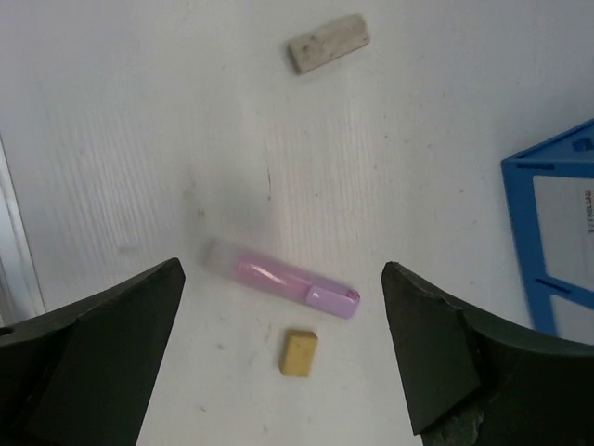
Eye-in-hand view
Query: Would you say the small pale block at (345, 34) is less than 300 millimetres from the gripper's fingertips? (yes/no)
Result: Yes.
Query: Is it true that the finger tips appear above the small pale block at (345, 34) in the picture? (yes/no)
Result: No.
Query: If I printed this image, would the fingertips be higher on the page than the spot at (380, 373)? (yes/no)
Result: Yes.
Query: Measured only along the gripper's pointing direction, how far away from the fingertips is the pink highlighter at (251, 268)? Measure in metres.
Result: 0.062 metres.
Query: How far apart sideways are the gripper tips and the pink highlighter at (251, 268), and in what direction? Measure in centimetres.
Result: 2.7 centimetres left.
